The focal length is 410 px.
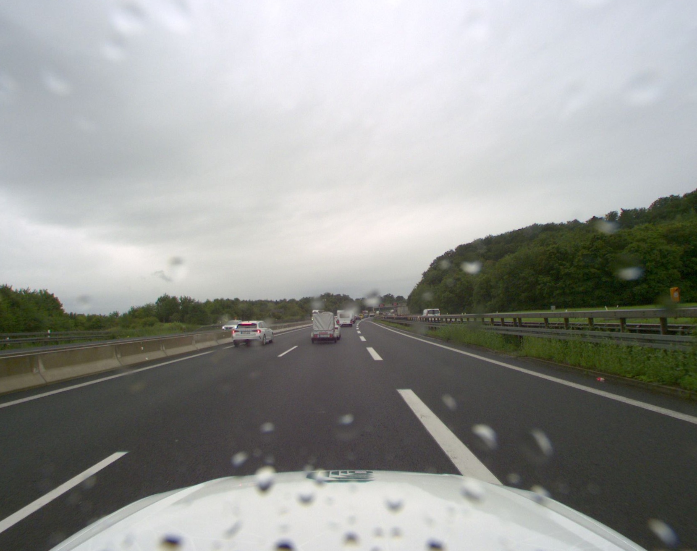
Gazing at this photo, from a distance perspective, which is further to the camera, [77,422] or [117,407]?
[117,407]

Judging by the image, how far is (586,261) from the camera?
82177mm

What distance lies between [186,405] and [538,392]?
265 inches

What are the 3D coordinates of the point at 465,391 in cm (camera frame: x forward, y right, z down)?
(798, 229, 229)

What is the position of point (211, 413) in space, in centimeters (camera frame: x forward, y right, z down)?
(640, -226, 224)

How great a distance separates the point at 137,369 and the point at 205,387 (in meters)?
5.07

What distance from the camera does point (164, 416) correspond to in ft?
20.2

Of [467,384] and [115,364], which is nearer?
[467,384]

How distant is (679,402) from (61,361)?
13.9m

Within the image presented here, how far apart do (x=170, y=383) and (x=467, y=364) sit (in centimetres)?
849

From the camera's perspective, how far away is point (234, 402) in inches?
286

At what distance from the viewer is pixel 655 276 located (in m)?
71.2

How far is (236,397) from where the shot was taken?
7.78m

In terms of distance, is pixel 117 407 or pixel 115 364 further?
pixel 115 364

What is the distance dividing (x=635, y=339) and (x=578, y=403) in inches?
167

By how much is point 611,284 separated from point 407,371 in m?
84.5

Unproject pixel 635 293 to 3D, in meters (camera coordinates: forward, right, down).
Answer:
(74.76, 50.94, 3.49)

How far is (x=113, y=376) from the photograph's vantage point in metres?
11.2

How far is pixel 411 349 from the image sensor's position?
60.5 feet

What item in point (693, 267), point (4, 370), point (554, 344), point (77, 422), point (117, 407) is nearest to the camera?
point (77, 422)

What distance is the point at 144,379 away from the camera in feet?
34.4

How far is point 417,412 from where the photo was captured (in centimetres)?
633

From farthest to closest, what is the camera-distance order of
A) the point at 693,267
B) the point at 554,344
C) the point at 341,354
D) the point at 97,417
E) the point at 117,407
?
the point at 693,267, the point at 341,354, the point at 554,344, the point at 117,407, the point at 97,417
